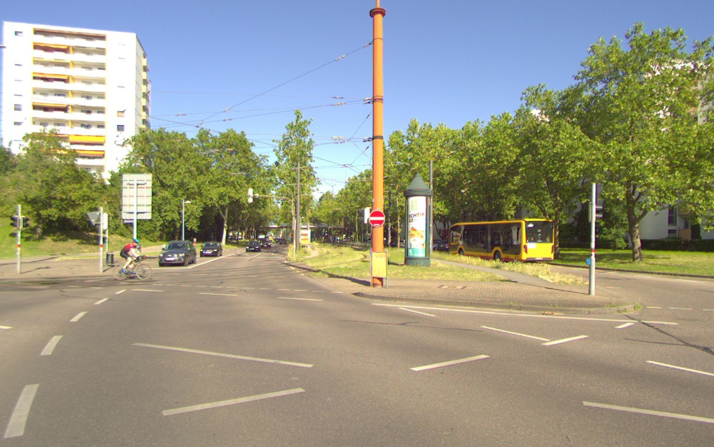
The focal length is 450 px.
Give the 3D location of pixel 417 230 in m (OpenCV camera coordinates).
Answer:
(3.52, 0.40, 26.78)

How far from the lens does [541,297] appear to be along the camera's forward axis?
13.6 meters

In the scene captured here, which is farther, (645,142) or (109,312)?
(645,142)

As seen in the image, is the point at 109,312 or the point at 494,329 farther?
the point at 109,312

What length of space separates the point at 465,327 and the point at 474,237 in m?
35.5

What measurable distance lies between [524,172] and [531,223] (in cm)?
524

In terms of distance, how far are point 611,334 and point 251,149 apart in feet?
235

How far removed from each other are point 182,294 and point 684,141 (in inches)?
1232

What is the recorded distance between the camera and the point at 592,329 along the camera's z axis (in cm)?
883

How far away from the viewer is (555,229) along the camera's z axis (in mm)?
66528

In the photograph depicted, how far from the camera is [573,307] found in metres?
11.7

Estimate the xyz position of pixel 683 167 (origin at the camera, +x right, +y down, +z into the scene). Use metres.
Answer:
(22.94, -3.75, 33.69)

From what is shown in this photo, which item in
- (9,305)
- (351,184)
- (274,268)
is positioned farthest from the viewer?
(351,184)

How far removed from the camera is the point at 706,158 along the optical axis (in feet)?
102

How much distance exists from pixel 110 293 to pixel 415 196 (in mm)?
18075

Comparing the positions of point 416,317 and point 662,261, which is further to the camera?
point 662,261

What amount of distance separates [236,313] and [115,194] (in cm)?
5995

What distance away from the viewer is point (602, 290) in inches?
605

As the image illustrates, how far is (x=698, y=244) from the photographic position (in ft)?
152

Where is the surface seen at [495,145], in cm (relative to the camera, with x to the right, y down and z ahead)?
(1157, -630, 3914)

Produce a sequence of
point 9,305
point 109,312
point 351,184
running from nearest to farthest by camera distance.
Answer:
point 109,312, point 9,305, point 351,184

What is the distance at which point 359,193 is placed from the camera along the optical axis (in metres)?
74.3

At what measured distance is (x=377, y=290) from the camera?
586 inches
